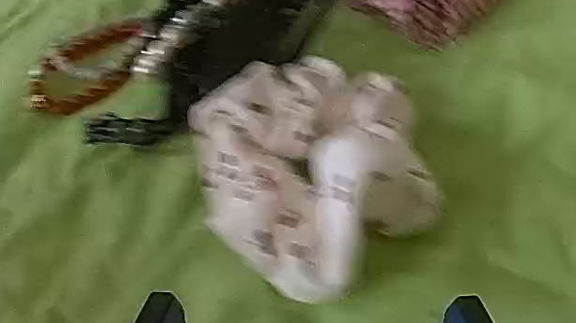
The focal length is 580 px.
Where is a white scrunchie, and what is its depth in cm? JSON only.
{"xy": [299, 231], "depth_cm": 17.2}
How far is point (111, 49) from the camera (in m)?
0.295
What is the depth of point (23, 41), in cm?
30.8
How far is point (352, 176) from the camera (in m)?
0.167
